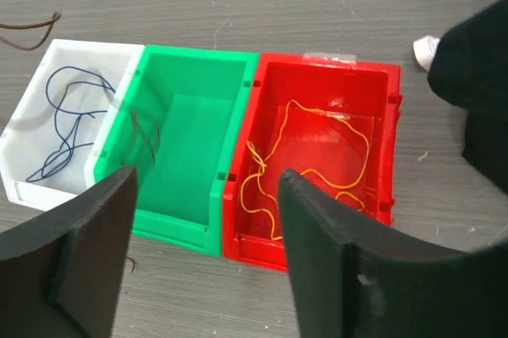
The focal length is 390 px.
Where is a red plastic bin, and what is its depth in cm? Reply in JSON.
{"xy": [348, 89], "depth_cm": 35.1}
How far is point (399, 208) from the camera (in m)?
0.339
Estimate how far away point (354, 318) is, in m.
0.069
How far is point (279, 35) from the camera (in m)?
0.458
